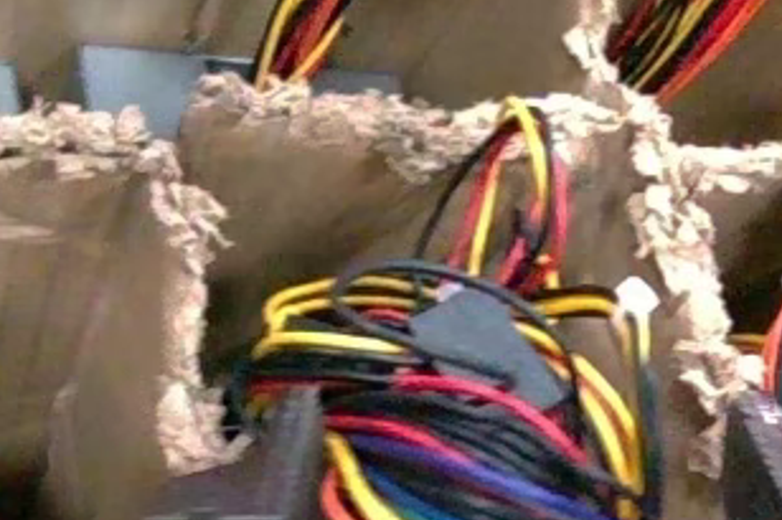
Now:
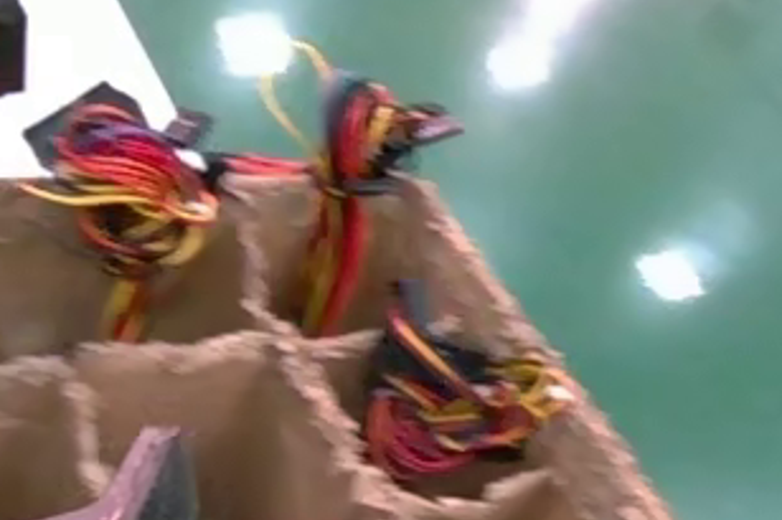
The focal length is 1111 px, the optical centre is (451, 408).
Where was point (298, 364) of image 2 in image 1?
[663, 205]
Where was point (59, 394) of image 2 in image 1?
[140, 203]
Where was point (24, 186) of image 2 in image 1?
out of view
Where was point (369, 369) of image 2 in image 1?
out of view
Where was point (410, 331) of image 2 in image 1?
out of view
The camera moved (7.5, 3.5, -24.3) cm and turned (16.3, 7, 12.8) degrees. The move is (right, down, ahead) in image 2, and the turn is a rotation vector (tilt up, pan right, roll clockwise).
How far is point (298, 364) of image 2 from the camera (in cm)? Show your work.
Same point in image 1: (663, 205)
Lens distortion: small
With the camera's turn undone = (663, 205) rotated by (-16.3, -7, -12.8) degrees = (509, 496)
Disparity in x = 509 - 298 = 211 px
Pixels from centre = 509 - 451 = 58 px
Depth = (focal length * move right - pixels from centre * move ahead) / disparity = (1111 * 7.5 - 58 * (-24.3)) / 211 = (8332.5 - (-1409.4)) / 211 = 9741.9 / 211 = 46.2 cm
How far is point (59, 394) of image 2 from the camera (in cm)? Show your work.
Same point in image 1: (140, 203)
Lens distortion: small
With the camera's turn undone = (140, 203) rotated by (-16.3, -7, -12.8) degrees = (-15, 610)
Disparity in y = 610 - 394 = 216 px
Pixels from centre = 610 - 408 = 202 px
Depth = (focal length * move down - pixels from centre * move ahead) / disparity = (1111 * 3.5 - 202 * (-24.3)) / 216 = (3888.5 - (-4908.6)) / 216 = 8797.1 / 216 = 40.7 cm
